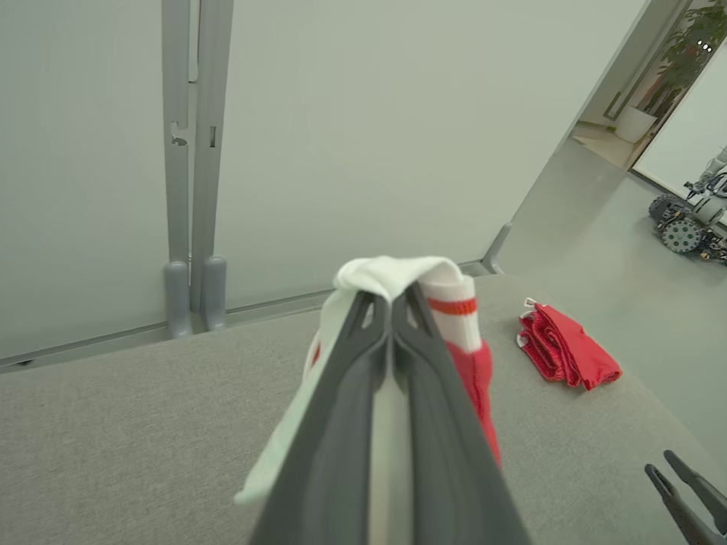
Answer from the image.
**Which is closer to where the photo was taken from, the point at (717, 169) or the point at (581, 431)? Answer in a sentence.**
I'd say the point at (581, 431).

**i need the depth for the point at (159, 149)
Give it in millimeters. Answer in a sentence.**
The camera is 539 mm from the point at (159, 149).

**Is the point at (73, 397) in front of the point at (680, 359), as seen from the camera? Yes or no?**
yes

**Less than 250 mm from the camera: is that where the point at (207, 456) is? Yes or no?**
no

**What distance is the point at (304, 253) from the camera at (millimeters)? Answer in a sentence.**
Its depth is about 832 mm.

